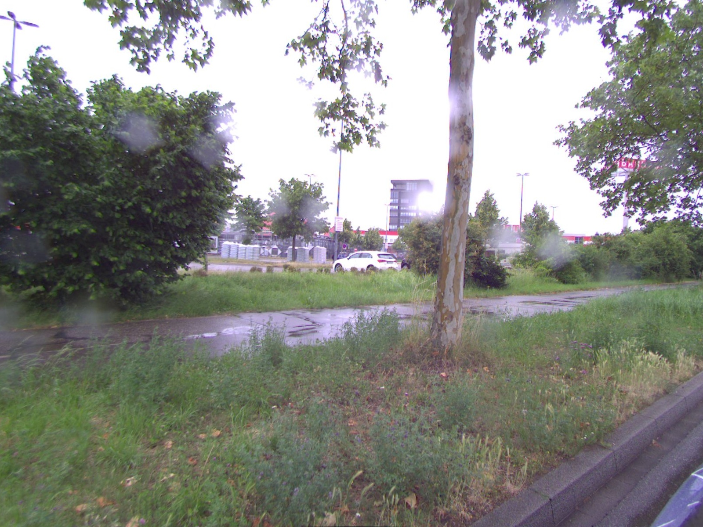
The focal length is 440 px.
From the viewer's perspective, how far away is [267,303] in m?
10.8

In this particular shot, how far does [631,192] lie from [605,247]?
911 cm

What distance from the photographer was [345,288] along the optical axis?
14.3 metres

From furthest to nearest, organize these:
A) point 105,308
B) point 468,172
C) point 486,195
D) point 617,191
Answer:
point 486,195 > point 617,191 > point 105,308 > point 468,172

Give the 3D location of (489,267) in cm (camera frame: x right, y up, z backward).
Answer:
(579, -16, -1825)

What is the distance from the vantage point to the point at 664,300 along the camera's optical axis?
419 inches

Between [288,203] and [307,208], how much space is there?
1.89 metres

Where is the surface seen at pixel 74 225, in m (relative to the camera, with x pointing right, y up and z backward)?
(-4.81, 0.64, -7.60)

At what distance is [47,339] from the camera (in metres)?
7.70

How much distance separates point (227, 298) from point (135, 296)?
7.13ft

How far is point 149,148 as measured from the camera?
8.73 m

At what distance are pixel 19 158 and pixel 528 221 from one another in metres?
37.0

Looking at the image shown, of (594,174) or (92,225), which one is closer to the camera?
(92,225)

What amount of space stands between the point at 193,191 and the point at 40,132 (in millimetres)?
2661

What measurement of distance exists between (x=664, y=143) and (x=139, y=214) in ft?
46.7

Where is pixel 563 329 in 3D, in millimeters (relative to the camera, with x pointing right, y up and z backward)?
(4139, -1235, -8489)

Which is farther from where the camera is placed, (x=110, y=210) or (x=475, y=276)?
(x=475, y=276)

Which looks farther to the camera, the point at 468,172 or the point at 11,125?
the point at 11,125

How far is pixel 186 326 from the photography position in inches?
309

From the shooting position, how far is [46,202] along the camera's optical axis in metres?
7.95

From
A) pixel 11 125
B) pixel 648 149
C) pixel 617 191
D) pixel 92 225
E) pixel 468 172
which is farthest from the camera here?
pixel 617 191

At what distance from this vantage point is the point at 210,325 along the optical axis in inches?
317

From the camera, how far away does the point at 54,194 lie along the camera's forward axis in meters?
8.03
